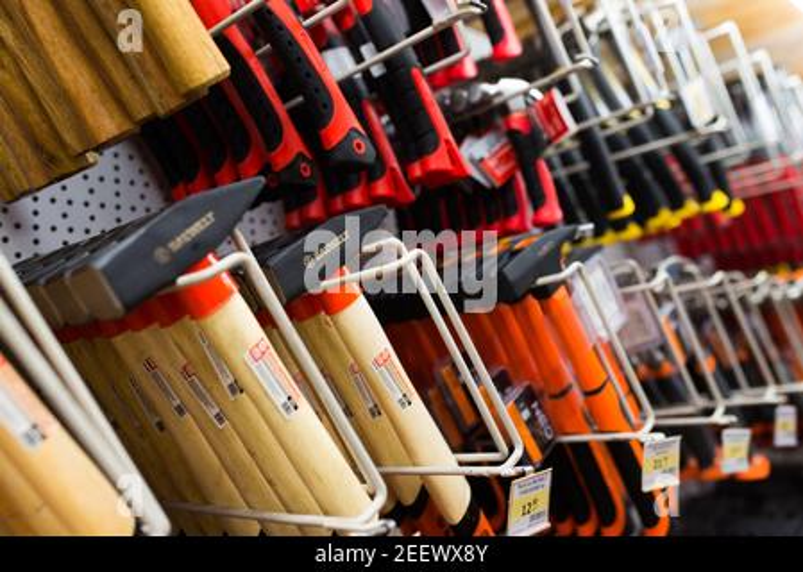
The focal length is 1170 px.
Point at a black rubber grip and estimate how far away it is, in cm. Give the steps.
Location: (598, 158)
Edges: (578, 93), (616, 211)
Apparent span = √((616 - 578)² + (211 - 93)²) = 124 px
Physical span ≈ 14.2 cm
Distance from the camera = focal length · physical span / apparent span = 1170 · 14.2 / 124 = 134.0 cm
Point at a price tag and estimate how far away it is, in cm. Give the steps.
Location: (530, 504)
Edges: (519, 535), (542, 471)
Apparent span = √((542 - 519)² + (535 - 471)²) = 68 px
Physical span ≈ 5.6 cm
Distance from the camera = focal length · physical span / apparent span = 1170 · 5.6 / 68 = 96.4 cm
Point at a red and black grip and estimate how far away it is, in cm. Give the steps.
Location: (533, 168)
Edges: (517, 113), (551, 226)
Apparent span = √((551 - 517)² + (226 - 113)²) = 118 px
Physical span ≈ 12.2 cm
Distance from the camera = focal length · physical span / apparent span = 1170 · 12.2 / 118 = 121.0 cm
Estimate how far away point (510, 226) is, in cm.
121.9
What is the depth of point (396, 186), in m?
1.078
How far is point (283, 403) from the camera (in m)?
0.826
